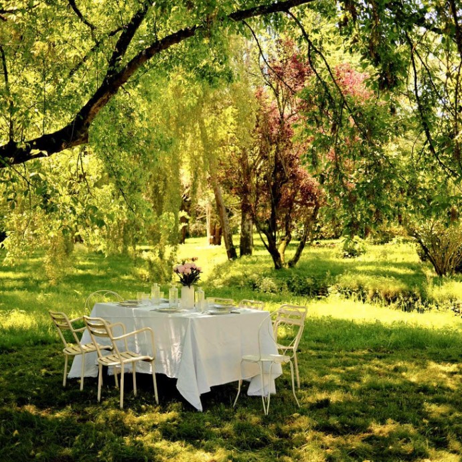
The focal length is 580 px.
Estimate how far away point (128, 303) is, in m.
7.55
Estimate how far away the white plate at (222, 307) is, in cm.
703.3
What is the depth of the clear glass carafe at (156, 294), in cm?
773.4
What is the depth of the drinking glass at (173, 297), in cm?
753.1
